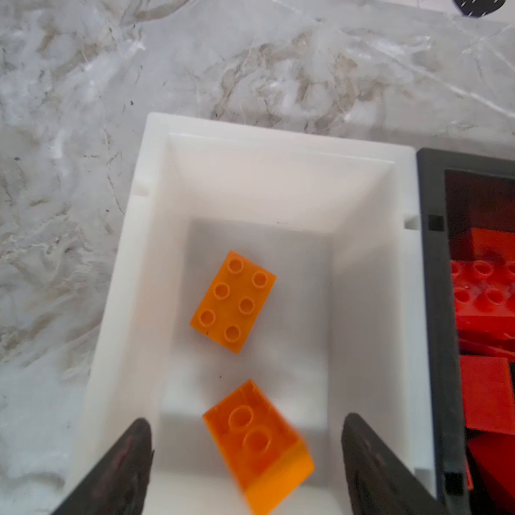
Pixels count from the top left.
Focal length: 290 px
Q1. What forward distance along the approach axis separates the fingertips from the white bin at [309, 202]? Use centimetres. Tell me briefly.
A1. 10.0 centimetres ahead.

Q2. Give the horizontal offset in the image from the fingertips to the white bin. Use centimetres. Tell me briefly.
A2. 3.8 centimetres right or so.

